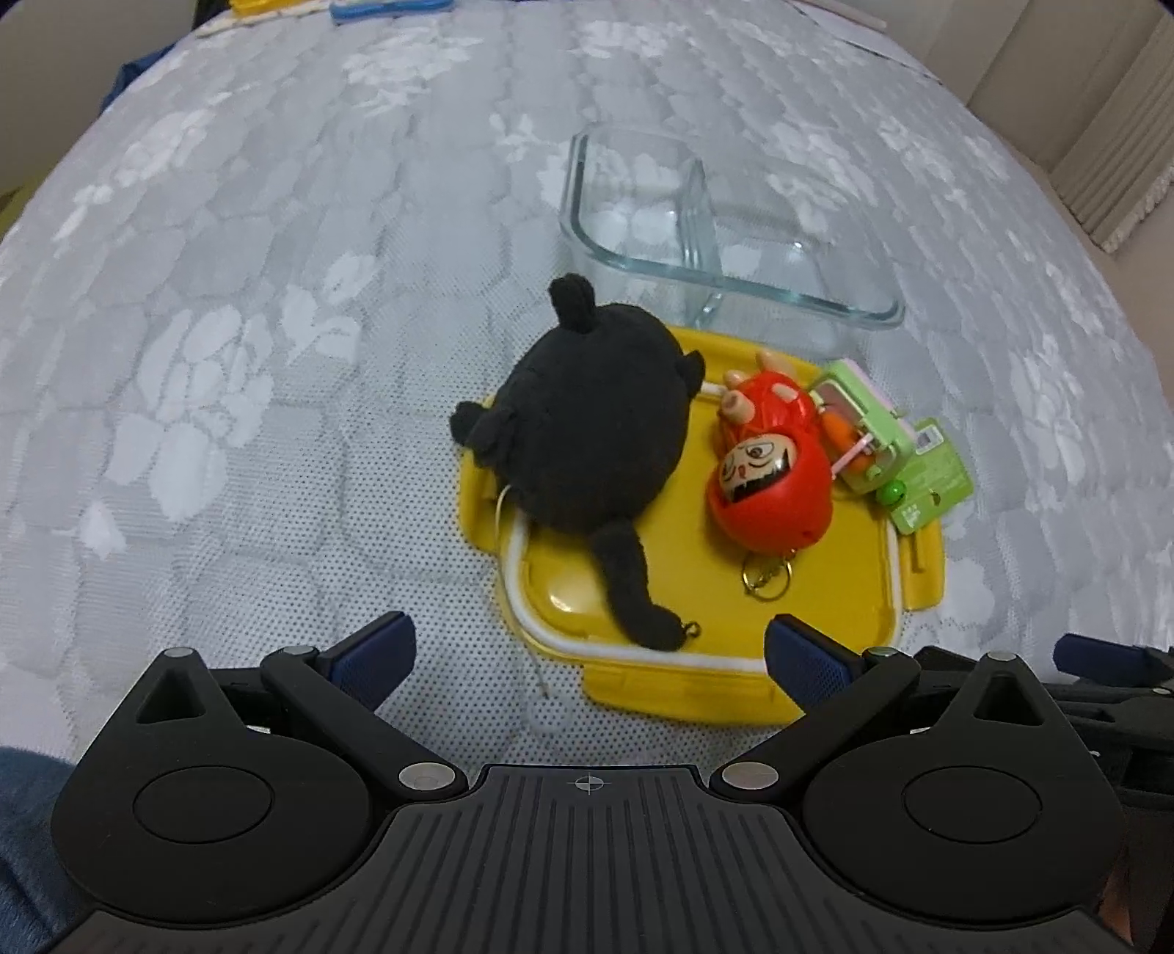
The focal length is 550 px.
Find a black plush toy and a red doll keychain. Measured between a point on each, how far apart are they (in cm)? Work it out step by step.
Black plush toy: at (585, 428), depth ~ 18.2 cm
Red doll keychain: at (768, 492), depth ~ 19.5 cm
Difference across the image ~ 7.0 cm
Depth difference = 19.5 - 18.2 = 1.3 cm
Total distance = sqrt(difference across the image**2 + depth difference**2) = sqrt(7.0**2 + 1.3**2) = 7.1 cm
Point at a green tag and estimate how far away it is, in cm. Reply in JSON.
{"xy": [935, 478], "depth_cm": 25.4}
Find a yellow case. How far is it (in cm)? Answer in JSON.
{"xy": [853, 584], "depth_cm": 24.0}
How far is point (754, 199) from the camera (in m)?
0.360
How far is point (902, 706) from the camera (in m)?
0.079
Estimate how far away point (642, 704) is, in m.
0.194
